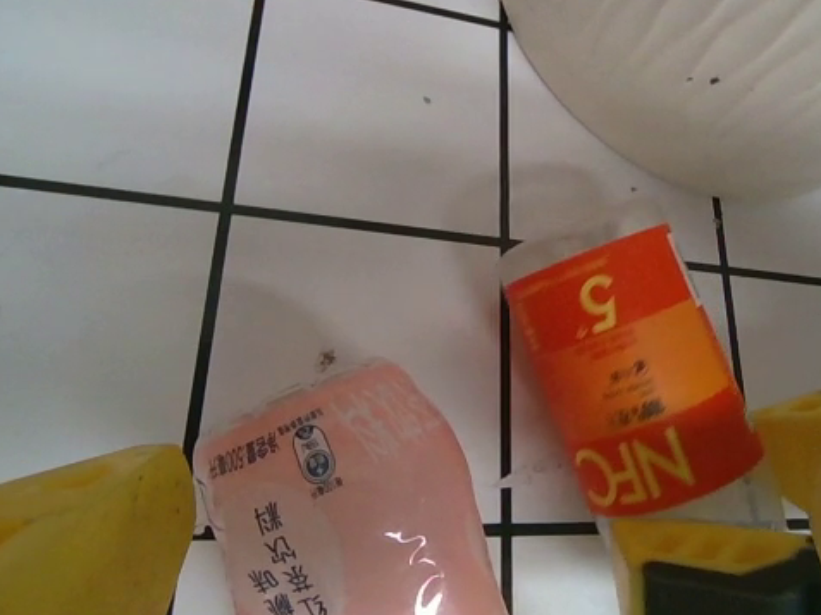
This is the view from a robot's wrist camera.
<question>Which horizontal direction in the frame leads the orange-labelled bottle located at (634, 385) to the pink-labelled bottle located at (358, 522)?</question>
<answer>left</answer>
<question>is the orange-labelled bottle located at (634, 385) down or up from the pink-labelled bottle located at (358, 522) in the frame</question>
<answer>up</answer>
